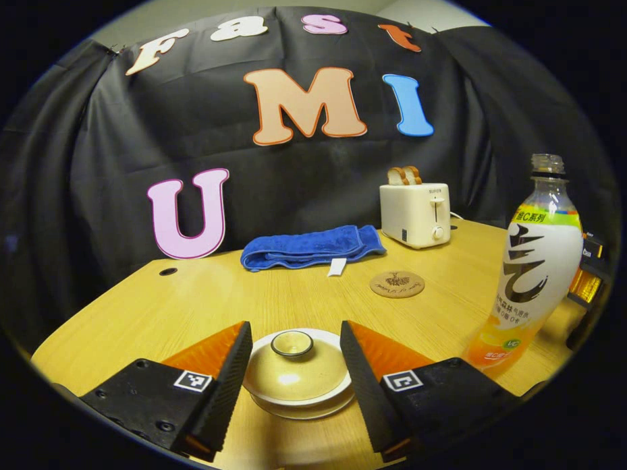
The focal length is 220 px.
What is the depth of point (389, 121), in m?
0.528
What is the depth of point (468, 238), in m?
0.458
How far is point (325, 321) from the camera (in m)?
0.261
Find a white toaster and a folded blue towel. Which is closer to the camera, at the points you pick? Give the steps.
White toaster: at (414, 214), depth ≈ 41.7 cm
Folded blue towel: at (310, 247), depth ≈ 49.4 cm
Comparison: 41.7 < 49.4
Answer: white toaster
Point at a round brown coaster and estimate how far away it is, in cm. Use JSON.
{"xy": [397, 284], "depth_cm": 31.7}
